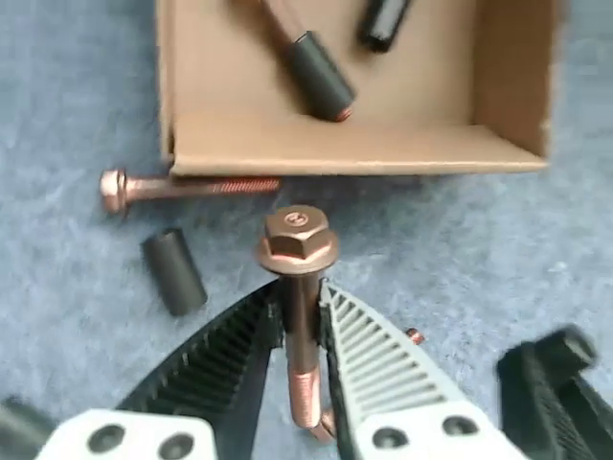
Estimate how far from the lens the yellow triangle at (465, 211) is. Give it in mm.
Yellow triangle not found
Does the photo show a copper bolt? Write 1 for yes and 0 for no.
1
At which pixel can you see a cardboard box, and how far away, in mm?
(354, 153), 166 millimeters
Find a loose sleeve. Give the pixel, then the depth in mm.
(174, 271), 185 millimeters
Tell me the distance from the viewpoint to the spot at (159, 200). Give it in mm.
191 millimeters
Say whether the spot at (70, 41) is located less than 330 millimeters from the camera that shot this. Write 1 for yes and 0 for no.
1
